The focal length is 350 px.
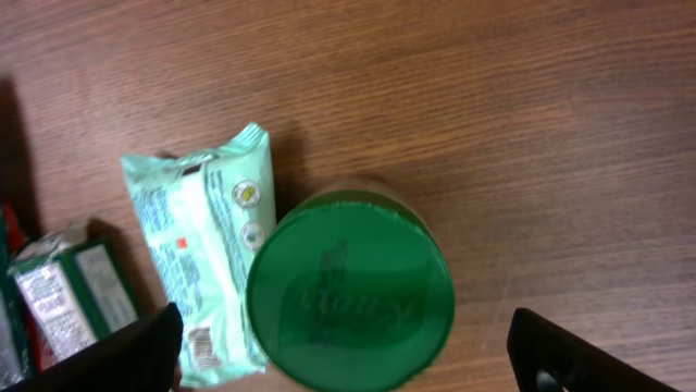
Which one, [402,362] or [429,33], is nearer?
[402,362]

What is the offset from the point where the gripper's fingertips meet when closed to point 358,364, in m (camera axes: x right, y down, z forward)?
(0.004, 0.013, 0.004)

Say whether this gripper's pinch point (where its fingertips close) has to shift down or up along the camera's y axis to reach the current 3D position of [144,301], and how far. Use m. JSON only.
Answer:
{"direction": "down", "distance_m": 0.027}

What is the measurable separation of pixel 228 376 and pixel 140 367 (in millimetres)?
124

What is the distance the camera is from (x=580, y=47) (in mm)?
171

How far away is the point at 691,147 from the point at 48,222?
34.7 centimetres

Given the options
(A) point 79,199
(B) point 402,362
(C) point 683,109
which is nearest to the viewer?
(B) point 402,362

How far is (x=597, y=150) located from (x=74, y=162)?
0.920ft

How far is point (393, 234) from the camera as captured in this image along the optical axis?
0.304ft

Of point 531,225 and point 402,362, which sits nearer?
point 402,362

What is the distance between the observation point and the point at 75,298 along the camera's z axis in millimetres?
177

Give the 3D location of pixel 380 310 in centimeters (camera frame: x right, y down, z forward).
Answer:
(1.0, 3.2, 9.6)

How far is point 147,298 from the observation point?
20.4 centimetres

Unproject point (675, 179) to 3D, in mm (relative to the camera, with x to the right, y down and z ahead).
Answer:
(167, -8, 176)

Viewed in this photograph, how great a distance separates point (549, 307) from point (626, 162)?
0.084 metres

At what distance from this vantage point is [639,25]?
16.8 centimetres

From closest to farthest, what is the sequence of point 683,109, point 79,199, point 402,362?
point 402,362 < point 683,109 < point 79,199

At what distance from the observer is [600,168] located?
178 millimetres

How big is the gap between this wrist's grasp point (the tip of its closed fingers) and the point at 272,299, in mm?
21

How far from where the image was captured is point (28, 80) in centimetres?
19.3

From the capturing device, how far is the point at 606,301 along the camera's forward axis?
187 mm

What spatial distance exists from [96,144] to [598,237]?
0.904 feet

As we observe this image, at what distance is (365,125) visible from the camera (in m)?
0.183

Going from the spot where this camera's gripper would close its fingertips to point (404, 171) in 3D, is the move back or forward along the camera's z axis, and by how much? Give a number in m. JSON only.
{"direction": "forward", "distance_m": 0.090}

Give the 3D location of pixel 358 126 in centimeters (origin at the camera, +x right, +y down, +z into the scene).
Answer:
(0.7, -3.5, 18.3)

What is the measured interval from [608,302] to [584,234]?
0.040 metres

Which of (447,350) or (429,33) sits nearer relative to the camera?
(429,33)
